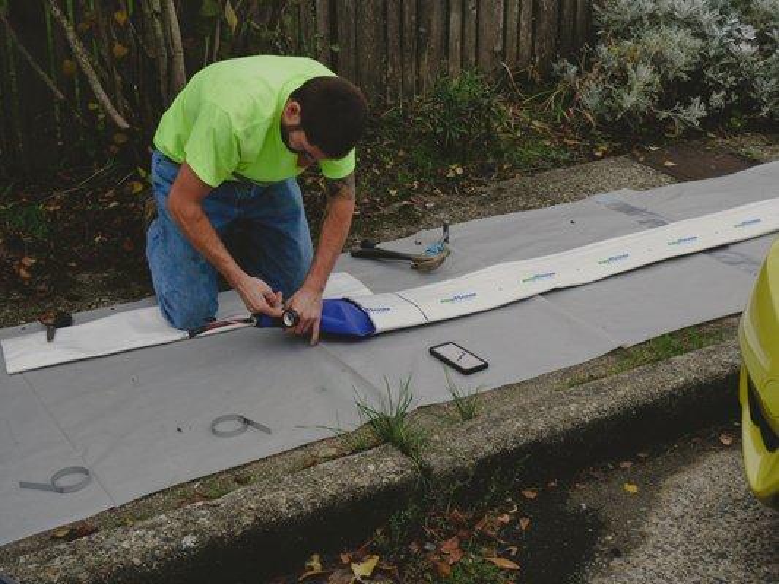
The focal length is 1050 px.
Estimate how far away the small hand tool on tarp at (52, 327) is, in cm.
458.2
